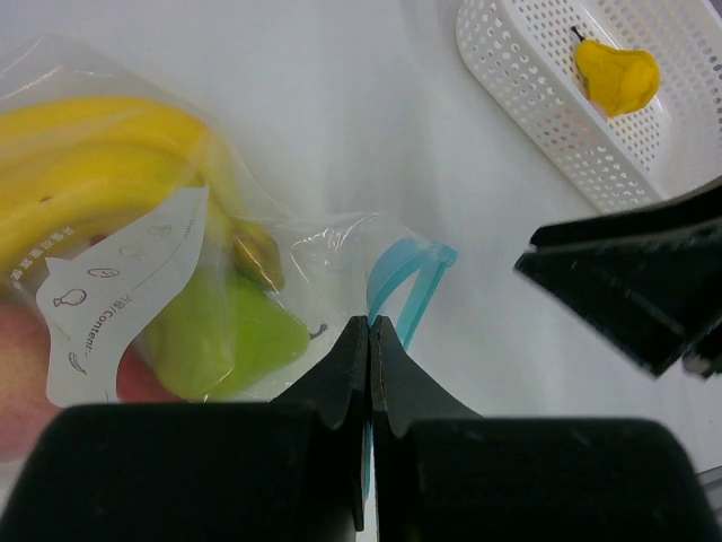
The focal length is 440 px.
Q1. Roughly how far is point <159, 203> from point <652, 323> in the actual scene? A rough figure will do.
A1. 23 centimetres

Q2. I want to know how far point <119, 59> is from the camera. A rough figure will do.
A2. 28 centimetres

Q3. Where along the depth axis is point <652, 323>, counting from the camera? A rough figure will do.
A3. 19 centimetres

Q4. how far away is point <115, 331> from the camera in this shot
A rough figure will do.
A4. 19 centimetres

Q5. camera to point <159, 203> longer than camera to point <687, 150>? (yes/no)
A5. no

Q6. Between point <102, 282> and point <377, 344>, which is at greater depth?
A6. point <102, 282>

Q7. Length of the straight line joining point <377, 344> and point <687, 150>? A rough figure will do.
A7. 56 centimetres

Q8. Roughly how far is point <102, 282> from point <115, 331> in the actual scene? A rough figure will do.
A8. 2 centimetres

